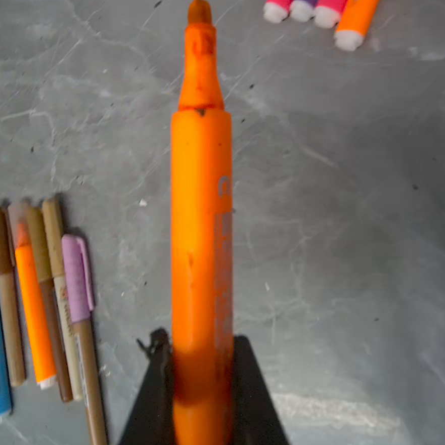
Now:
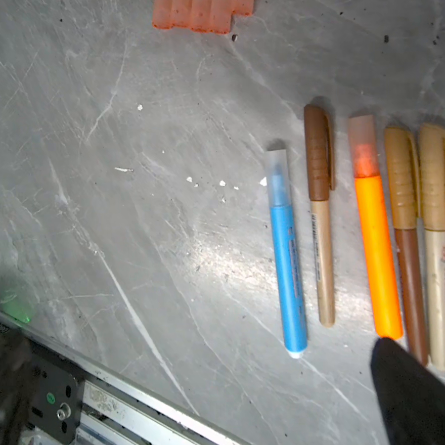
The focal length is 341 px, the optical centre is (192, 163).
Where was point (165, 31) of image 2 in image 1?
out of view
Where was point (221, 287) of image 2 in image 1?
out of view
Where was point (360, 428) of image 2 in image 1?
out of view
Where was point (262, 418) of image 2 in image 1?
out of view
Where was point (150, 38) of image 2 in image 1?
out of view
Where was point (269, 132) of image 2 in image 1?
out of view
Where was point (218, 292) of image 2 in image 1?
out of view
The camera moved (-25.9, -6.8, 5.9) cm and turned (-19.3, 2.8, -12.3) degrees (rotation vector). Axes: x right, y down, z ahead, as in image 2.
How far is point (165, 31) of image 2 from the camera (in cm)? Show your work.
Match in image 1: out of view, so can't triangulate
Depth ≈ 26.7 cm
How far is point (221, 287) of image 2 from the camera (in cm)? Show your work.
Match in image 1: out of view, so can't triangulate
Depth ≈ 26.1 cm
